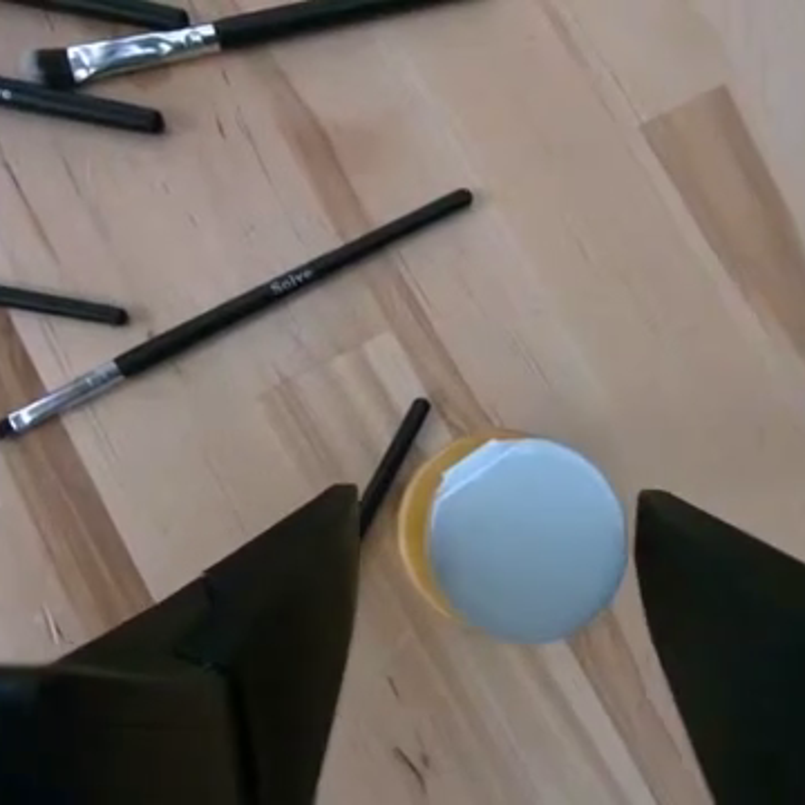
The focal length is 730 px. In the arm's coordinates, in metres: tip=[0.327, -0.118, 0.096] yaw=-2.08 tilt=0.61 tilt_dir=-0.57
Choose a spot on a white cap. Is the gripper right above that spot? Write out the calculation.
White cap: at (524, 537)
Spot straight below the gripper: (503, 535)
Gap right in the picture ≈ 0.001 m
Gap up in the picture ≈ -0.002 m
Picture right, in the arm's axes = (cos(yaw), sin(yaw)) = (cos(-2.08), sin(-2.08)) = (-0.487, -0.873)
Picture up, in the arm's axes = (-sin(yaw), cos(yaw)) = (0.873, -0.487)
Move = gap right * picture right + gap up * picture up = 0.001 * (-0.487, -0.873) + (-0.002) * (0.873, -0.487) = (-0.002, 0.000) m
New position = tip + move = (0.327, -0.118) + (-0.002, 0.000) = (0.325, -0.118) m
Distance to move = sqrt((-0.002)^2 + 0.000^2) = 0.002 m
Lined up (within 0.02 m)? 0.002 < 0.02, so yes
